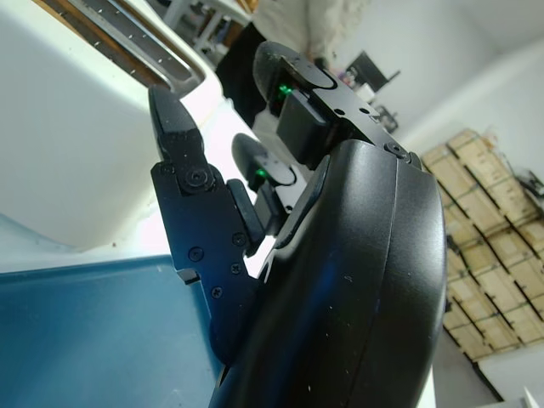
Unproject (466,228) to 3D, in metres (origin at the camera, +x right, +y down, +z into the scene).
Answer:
(2.229, 0.315, 2.780)

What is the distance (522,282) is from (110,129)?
12.093ft

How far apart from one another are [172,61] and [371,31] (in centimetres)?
417.4

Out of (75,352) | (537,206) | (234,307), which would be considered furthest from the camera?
(537,206)

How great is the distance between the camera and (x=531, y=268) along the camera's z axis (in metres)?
2.446

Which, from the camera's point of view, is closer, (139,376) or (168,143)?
(168,143)

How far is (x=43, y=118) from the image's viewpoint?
139mm

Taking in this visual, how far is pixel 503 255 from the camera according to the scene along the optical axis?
258.2cm

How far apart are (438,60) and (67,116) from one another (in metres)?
4.175

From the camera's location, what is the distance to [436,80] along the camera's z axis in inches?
126.79

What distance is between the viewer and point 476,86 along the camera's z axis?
2.867m

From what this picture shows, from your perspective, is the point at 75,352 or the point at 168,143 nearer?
the point at 168,143

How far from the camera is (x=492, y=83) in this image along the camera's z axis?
2.736m

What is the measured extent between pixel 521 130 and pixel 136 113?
12.383 feet

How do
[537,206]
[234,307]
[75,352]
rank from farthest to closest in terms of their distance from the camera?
1. [537,206]
2. [75,352]
3. [234,307]

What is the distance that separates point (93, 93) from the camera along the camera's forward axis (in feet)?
0.427

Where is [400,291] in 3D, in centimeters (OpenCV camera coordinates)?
(2.9, 2.0, 5.4)

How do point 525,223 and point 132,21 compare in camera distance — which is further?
point 525,223

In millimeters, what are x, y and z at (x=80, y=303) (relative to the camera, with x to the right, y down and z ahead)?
(-143, 81, 199)

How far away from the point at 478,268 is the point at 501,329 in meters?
0.683

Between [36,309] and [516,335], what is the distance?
3.924m

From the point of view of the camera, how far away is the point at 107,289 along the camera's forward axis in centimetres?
21.8

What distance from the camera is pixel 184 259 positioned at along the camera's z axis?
7.1 cm
